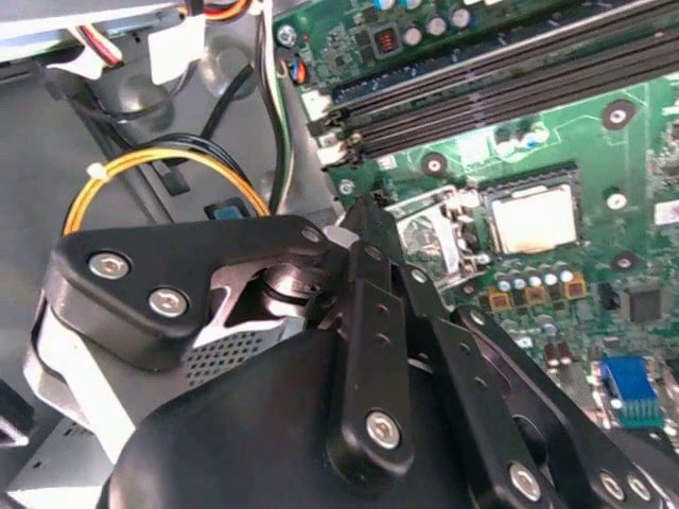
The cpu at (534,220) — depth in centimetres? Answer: 19.3 cm.
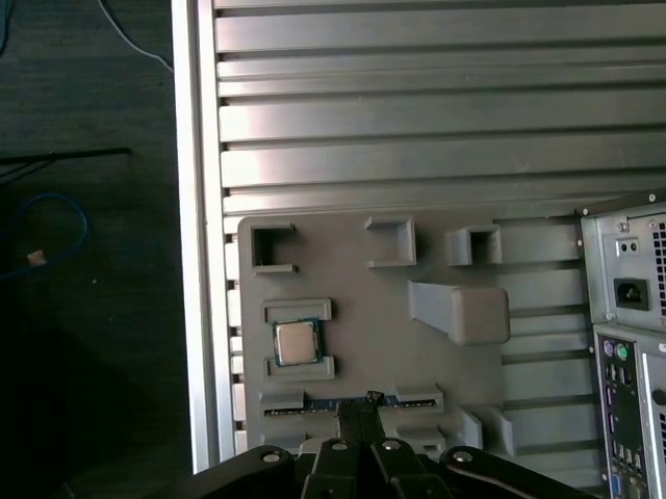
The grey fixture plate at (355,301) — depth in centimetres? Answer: 35.0 cm.
